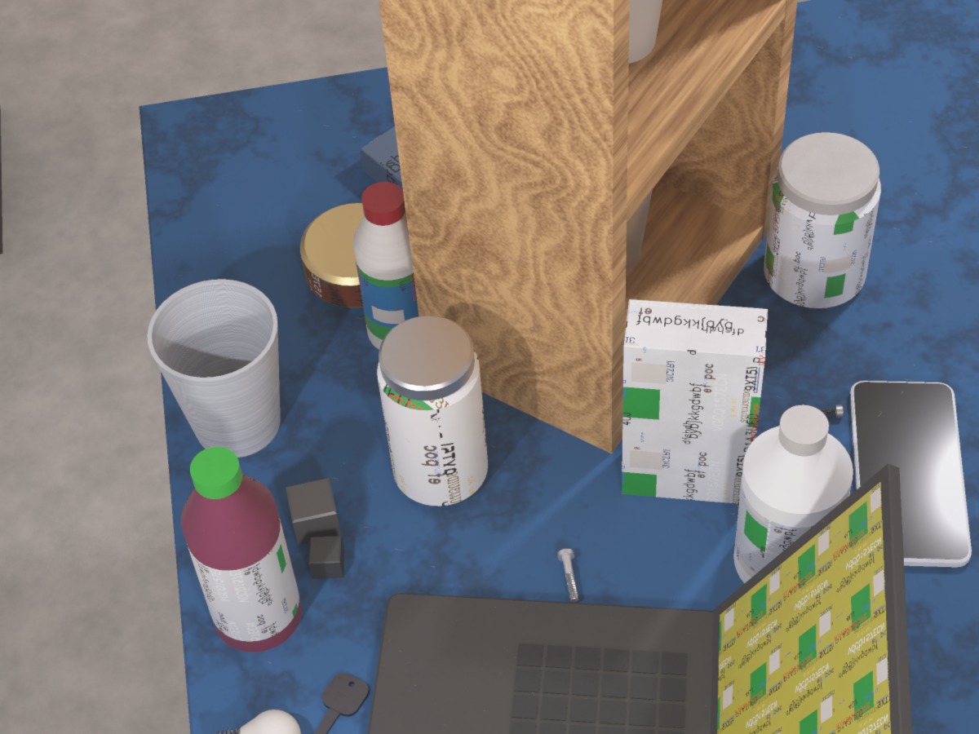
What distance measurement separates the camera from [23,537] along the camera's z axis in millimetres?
2290

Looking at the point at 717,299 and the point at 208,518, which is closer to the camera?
the point at 208,518

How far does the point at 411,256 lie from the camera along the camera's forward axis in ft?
4.23

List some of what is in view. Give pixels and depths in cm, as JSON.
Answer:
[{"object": "phone", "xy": [924, 462], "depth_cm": 130.1}, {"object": "bottle", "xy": [384, 261], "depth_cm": 131.2}]

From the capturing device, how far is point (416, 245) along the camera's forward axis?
127.6 cm

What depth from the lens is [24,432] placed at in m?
2.39

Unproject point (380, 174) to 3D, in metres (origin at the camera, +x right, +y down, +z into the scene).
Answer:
(-0.088, -0.156, 1.491)

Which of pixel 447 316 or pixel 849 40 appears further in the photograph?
pixel 849 40

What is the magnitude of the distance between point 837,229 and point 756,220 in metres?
0.12

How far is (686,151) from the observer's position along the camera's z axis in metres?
1.42

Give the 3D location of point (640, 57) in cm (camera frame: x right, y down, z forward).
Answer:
(10.0, -20.5, 121.9)

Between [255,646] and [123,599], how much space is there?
40.76 inches

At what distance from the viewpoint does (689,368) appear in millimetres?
1181

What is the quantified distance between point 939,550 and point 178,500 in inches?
21.10

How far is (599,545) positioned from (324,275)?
1.001ft

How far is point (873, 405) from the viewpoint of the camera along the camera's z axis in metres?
1.33

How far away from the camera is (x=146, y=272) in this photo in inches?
100.33

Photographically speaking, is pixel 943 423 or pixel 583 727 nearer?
pixel 583 727
